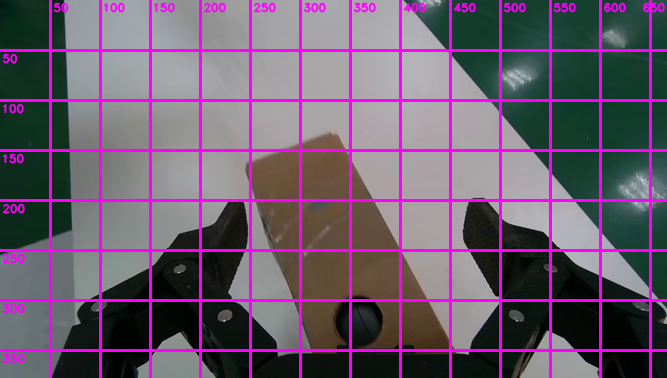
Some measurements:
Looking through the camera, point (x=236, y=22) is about 0.589 meters away.
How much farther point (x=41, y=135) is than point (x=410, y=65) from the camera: 0.686 meters.
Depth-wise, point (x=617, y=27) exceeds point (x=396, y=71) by 1.060 meters.
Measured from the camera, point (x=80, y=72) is 0.547 meters away.
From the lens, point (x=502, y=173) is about 0.451 meters away.
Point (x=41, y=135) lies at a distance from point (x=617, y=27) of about 2.468 meters.
